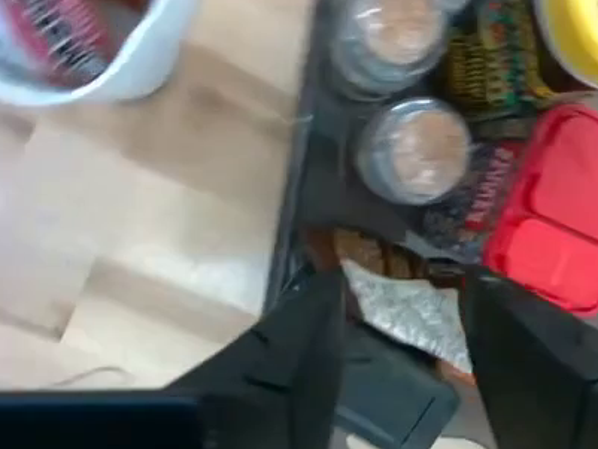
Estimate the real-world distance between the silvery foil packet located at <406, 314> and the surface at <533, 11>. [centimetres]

It comes to 11.3 centimetres.

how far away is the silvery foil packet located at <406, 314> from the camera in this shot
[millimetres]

Somewhere near 184 millimetres.

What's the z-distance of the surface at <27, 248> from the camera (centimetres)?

23.3 centimetres, roughly.

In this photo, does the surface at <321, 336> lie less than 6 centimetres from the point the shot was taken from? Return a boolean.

false

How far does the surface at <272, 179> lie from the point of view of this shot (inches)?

Maybe 9.1 inches.

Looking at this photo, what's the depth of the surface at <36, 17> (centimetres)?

Close to 15.8 centimetres.

